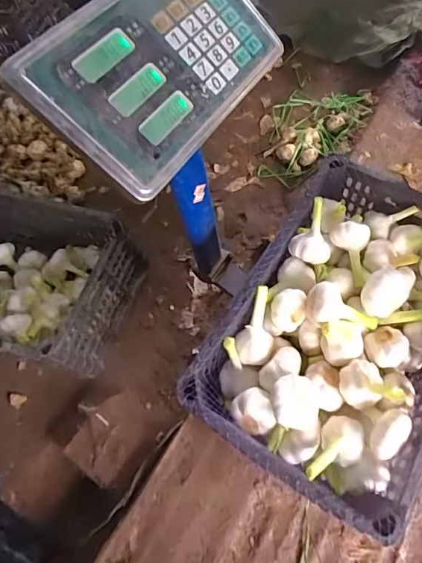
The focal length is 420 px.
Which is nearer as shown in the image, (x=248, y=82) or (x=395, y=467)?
(x=248, y=82)

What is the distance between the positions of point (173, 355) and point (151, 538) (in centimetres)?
32.4

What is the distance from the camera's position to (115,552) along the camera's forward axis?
2.676 feet

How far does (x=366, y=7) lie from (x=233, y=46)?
1818 mm

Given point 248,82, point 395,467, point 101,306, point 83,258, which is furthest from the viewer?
point 83,258

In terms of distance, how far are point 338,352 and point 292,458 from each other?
0.452 feet

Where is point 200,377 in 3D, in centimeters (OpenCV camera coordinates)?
(-0.3, 10.9, 57.4)

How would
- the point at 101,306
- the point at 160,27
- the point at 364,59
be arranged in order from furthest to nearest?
the point at 364,59, the point at 101,306, the point at 160,27

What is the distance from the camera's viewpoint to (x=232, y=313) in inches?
23.11

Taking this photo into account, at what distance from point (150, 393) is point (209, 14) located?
31.30 inches

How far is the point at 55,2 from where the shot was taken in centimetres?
143.8

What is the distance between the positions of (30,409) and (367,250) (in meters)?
0.796

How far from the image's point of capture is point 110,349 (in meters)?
1.035

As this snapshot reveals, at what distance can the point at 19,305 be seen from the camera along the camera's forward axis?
0.964 m

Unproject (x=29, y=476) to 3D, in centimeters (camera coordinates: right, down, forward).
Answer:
(-33.8, 35.9, 100.8)

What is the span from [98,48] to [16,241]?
0.919 meters

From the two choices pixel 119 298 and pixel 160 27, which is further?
pixel 119 298

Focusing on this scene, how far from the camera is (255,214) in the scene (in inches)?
43.17

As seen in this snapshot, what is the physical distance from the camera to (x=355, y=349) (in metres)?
0.571

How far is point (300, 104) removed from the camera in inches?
47.31

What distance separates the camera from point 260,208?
1.100 metres

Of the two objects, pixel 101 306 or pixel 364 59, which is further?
pixel 364 59

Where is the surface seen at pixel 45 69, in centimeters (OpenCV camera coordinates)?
(-12.6, -17.0, 32.4)
